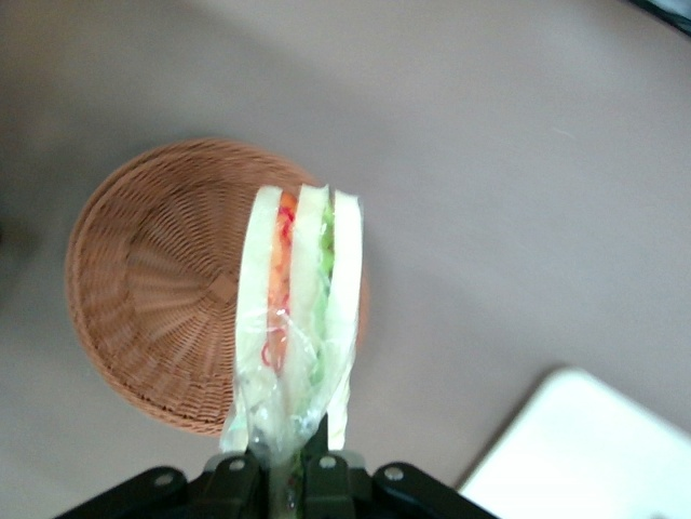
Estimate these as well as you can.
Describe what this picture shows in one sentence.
A black gripper holds a wrapped sandwich over a grey surface, with a round woven basket behind it and part of a white object at the lower right.
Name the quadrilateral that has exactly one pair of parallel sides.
A trapezoid (trapezium)
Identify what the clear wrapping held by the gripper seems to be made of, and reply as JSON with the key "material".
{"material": "plastic"}
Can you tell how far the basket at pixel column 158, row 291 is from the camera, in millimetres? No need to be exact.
437 mm
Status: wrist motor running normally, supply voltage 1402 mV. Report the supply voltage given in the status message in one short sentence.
The supply voltage is 1402 mV.
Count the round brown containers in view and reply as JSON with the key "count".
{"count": 1}
